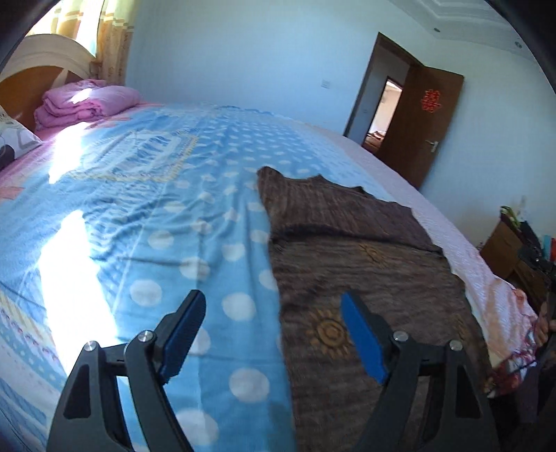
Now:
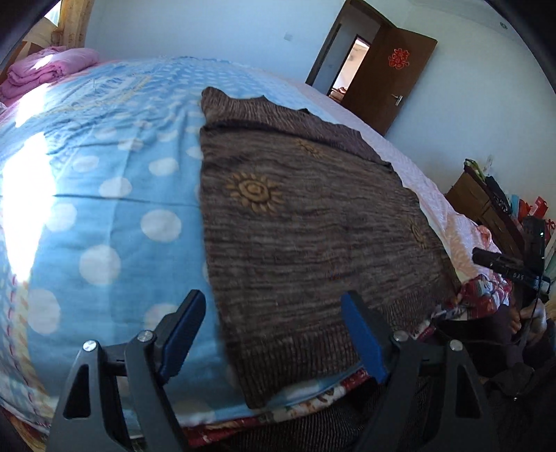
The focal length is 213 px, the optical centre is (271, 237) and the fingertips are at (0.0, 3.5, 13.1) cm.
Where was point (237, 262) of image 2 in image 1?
[318, 413]
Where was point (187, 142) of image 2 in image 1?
[256, 261]
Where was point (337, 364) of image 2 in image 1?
out of view
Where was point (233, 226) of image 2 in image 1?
[315, 379]
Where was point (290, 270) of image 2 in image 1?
[358, 408]
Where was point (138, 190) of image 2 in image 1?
[218, 343]
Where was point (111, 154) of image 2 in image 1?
[175, 283]
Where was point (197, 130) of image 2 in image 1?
[263, 239]
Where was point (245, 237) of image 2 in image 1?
[324, 387]
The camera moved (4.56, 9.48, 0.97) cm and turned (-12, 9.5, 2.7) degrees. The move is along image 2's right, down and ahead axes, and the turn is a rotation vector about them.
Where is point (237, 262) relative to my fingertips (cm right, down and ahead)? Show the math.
In image 1: (318, 413)
Lens distortion: too large to triangulate
Estimated depth ≈ 15.1 cm
Right of the camera = (x - centre x) * depth / focal length = (237 - 271) * 15.1 / 213 = -2.4 cm
Down from the camera = (y - centre y) * depth / focal length = (262 - 237) * 15.1 / 213 = 1.8 cm
From the fingertips = (right, down, depth) - fingertips = (-2.4, 1.8, 15.1) - (0.0, 3.5, 13.1) = (-2.4, -1.7, 2.0) cm
Would closing now pinch that exact spot? no
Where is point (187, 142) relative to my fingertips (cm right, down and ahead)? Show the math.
In image 1: (256, 261)
Lens distortion: too large to triangulate
Estimated depth ≈ 22.3 cm
Right of the camera ≈ -10.2 cm
Down from the camera ≈ -11.4 cm
From the fingertips = (right, down, depth) - fingertips = (-10.2, -11.4, 22.3) - (0.0, 3.5, 13.1) = (-10.2, -14.9, 9.2) cm
Would closing now pinch that exact spot? no
